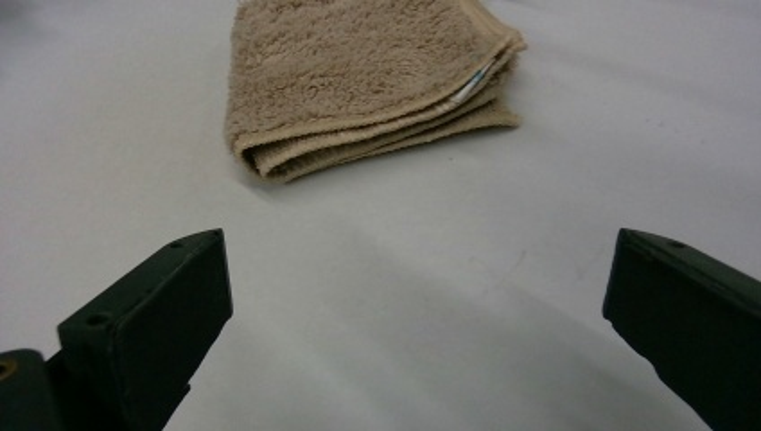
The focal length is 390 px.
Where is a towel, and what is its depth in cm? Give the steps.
Position in the image: (367, 81)
Edge pixels: (230, 91), (501, 91)
Apparent span = 501 − 230 = 271 px
Actual span ≈ 12.1 cm
Distance = focal length × actual span ÷ apparent span = 390 × 12.1 ÷ 271 = 17.4 cm
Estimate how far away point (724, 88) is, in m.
0.156
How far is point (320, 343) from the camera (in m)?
0.130
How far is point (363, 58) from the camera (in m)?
0.176
